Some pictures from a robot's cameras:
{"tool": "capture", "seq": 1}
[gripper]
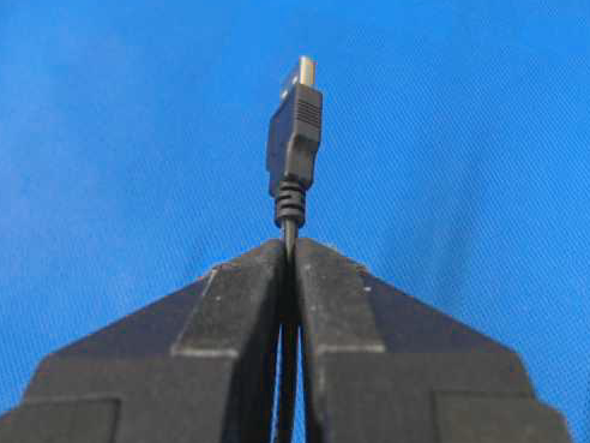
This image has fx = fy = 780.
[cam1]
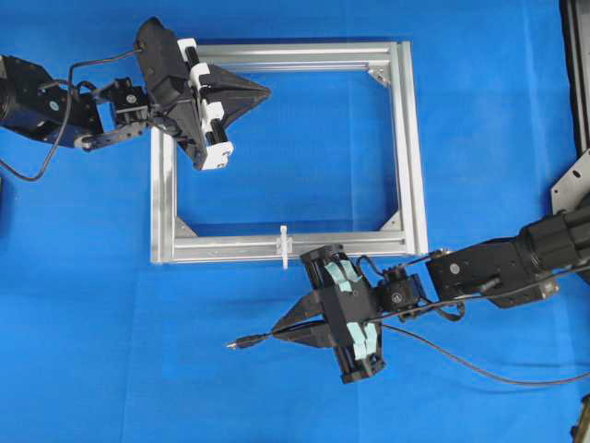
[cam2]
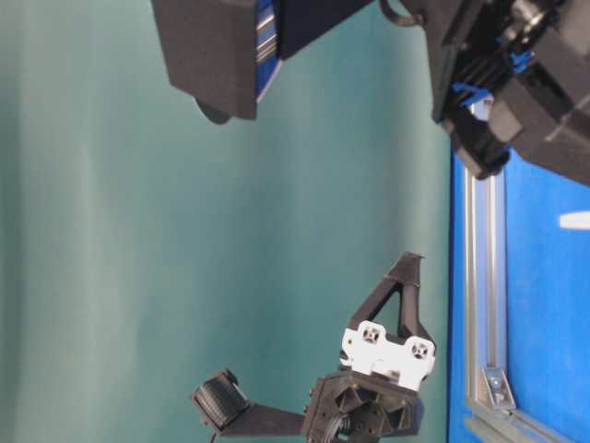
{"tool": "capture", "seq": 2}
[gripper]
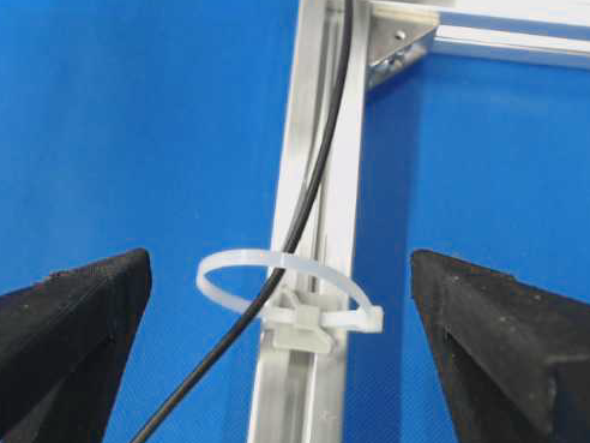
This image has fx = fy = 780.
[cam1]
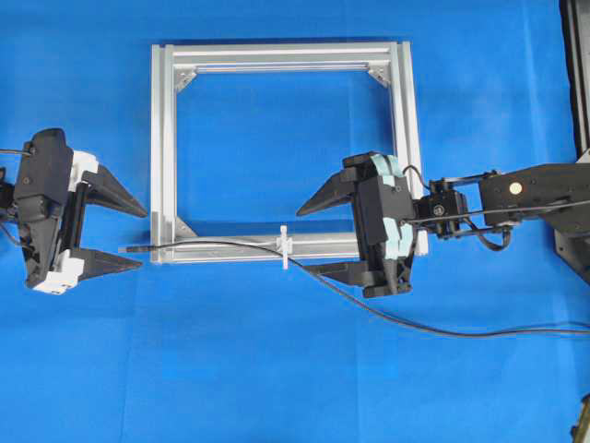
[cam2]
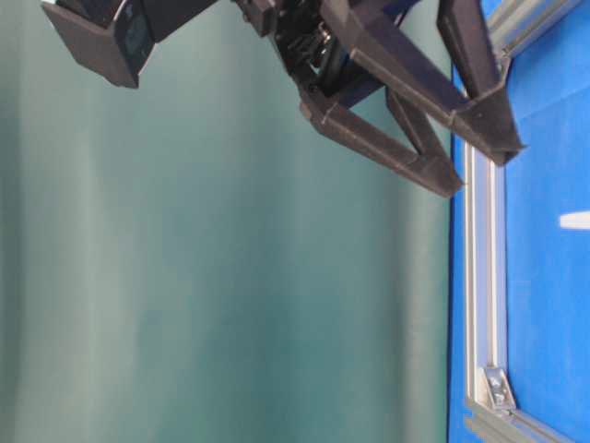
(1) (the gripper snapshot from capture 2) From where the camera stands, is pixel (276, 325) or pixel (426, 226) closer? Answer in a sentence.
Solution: It's pixel (276, 325).
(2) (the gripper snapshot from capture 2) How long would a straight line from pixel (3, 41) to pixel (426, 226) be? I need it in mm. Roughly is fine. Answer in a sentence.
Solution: My estimate is 193 mm.
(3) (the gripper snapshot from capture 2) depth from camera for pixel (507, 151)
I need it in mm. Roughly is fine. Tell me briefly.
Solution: Roughly 319 mm from the viewpoint.
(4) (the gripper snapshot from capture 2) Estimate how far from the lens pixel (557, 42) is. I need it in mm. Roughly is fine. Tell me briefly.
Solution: 326 mm or so.
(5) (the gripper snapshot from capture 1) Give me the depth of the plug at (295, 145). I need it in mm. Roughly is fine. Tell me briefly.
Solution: 150 mm from the camera.
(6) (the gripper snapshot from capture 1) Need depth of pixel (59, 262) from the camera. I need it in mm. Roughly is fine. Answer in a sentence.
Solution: I'd estimate 229 mm.
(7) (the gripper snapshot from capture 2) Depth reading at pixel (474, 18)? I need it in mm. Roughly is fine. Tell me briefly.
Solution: About 315 mm.
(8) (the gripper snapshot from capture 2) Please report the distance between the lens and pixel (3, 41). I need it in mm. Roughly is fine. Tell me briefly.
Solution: Roughly 330 mm.
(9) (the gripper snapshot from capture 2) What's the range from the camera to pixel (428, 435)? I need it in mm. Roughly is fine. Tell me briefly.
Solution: Estimated at 268 mm.
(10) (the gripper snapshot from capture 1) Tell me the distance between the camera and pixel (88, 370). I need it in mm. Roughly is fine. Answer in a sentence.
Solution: The camera is 88 mm from pixel (88, 370).
